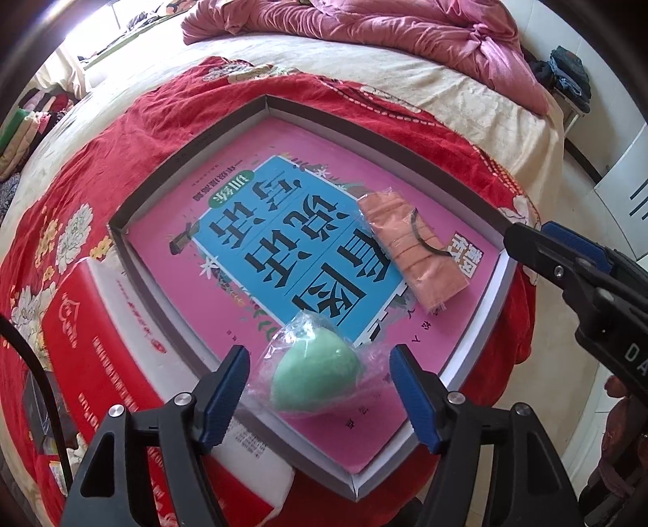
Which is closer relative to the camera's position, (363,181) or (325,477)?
(325,477)

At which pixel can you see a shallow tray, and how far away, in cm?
(195, 146), 20.8 cm

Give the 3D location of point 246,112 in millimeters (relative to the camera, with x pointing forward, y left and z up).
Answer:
(224, 86, 193)

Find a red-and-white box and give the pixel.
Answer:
(101, 324)

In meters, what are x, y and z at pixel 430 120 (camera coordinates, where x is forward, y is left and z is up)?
(0.230, -0.130, 0.195)

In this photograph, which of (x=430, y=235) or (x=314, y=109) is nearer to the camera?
(x=430, y=235)

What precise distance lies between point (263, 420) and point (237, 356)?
0.063 m

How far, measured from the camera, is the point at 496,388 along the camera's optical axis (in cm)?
15.0

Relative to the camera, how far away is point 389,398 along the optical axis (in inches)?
5.71

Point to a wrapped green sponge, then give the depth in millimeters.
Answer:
[312,377], 118 millimeters

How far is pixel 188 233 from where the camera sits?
0.633 ft

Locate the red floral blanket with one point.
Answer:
(81, 170)

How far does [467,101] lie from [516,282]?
1.064ft

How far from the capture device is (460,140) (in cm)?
21.7

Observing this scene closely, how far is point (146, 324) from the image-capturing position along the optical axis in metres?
0.122

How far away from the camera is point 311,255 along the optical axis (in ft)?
0.594

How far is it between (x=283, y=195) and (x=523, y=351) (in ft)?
0.914

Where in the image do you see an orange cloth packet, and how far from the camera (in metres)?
(409, 251), 0.162 metres

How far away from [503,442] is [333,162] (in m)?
0.236

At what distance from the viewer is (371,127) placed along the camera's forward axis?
227 mm

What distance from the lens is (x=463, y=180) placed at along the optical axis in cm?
20.9
